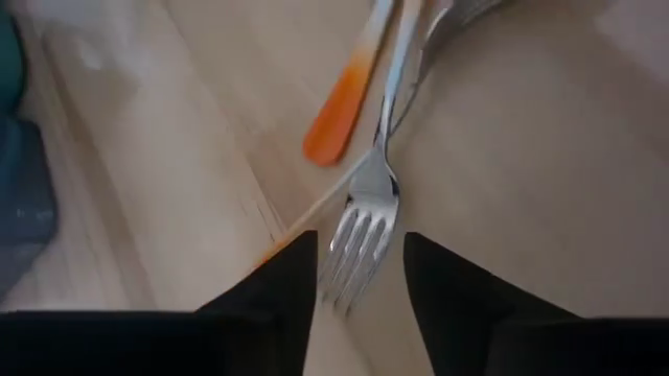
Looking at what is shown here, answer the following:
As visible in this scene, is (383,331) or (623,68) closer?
(623,68)

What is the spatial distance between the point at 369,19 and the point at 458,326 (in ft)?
0.418

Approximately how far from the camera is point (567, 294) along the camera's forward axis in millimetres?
108

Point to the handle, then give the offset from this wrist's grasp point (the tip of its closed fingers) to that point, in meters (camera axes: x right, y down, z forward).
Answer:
[340,99], offset (-0.009, -0.060, 0.041)

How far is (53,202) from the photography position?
28.7cm

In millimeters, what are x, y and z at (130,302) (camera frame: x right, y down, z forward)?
(-140, 76, 228)

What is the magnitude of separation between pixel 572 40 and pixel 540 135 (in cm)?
3.2

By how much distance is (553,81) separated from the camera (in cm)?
11.2

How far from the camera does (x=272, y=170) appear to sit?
0.170m

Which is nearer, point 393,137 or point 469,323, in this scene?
point 469,323

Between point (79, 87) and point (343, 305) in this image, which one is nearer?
point (343, 305)

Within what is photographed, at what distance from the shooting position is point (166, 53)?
0.712ft

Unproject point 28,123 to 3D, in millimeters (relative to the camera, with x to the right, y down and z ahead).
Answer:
(-284, -62, 309)

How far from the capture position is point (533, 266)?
0.113 meters

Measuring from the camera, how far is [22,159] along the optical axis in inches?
11.26

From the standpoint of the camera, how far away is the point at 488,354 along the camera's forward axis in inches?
2.37

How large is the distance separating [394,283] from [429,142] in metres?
0.058

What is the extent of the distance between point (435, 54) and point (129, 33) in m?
0.224

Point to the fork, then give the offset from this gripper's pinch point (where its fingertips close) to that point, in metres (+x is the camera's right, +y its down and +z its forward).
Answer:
[365, 213], offset (0.001, -0.010, 0.028)
